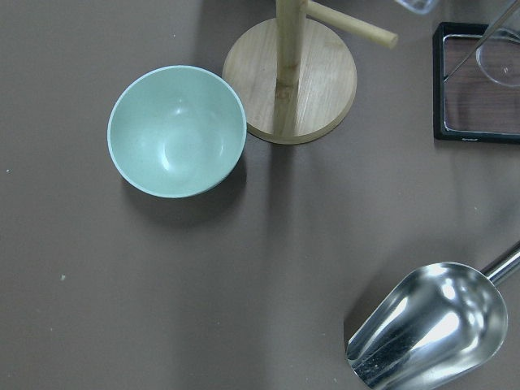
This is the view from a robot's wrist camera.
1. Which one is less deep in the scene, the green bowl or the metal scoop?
metal scoop
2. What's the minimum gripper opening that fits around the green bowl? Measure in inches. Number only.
5.3
